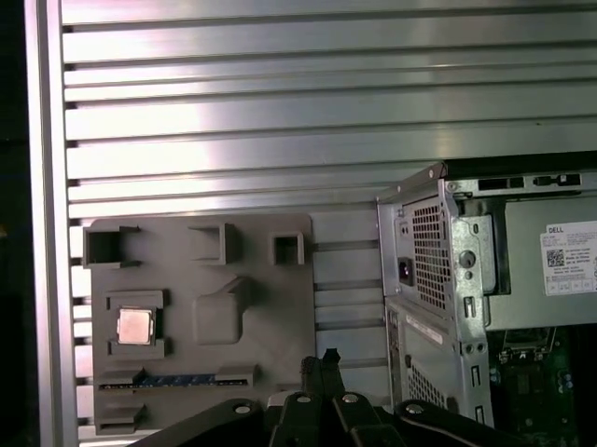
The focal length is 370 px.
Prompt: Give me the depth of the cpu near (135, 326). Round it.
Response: 0.35 metres

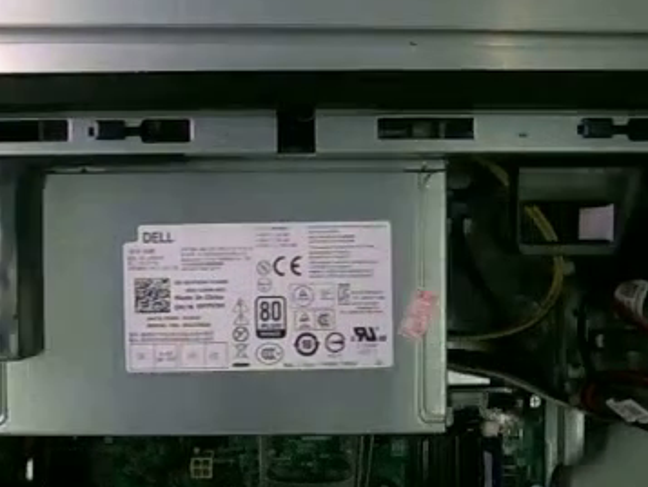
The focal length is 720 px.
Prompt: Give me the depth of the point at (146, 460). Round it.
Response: 0.34 metres

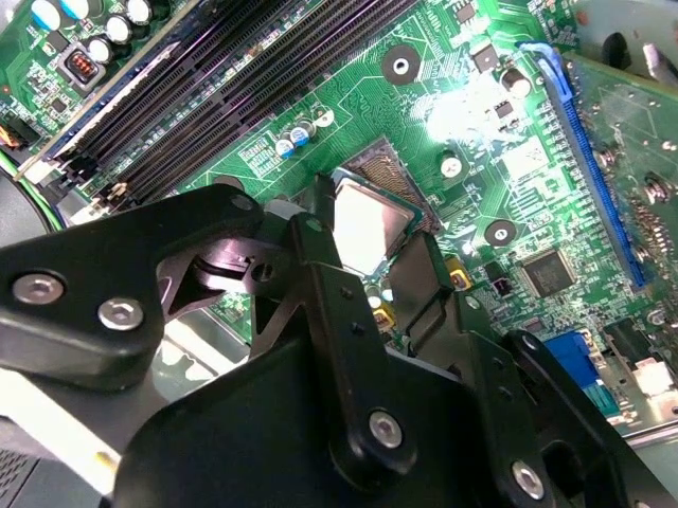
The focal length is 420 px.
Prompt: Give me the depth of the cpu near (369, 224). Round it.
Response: 0.16 metres

